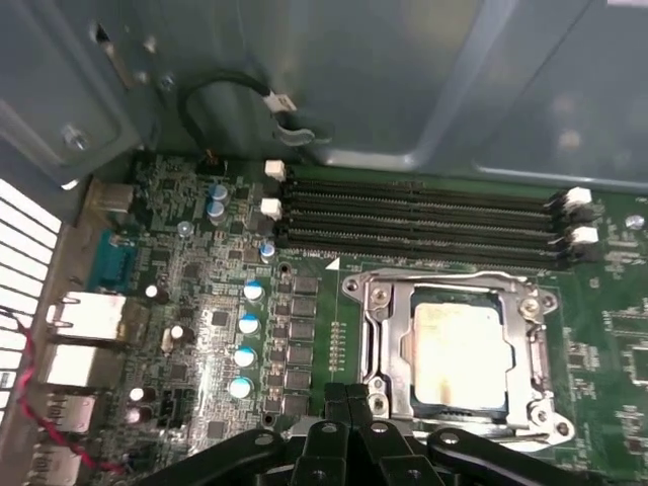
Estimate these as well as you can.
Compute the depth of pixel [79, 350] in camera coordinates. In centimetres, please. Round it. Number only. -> 15
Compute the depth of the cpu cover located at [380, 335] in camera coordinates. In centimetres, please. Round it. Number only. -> 18
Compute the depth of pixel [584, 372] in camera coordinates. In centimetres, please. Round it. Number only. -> 18
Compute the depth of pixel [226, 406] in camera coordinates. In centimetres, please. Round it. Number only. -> 17
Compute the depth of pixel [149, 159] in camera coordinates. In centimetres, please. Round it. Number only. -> 21
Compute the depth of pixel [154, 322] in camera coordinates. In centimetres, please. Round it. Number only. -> 18
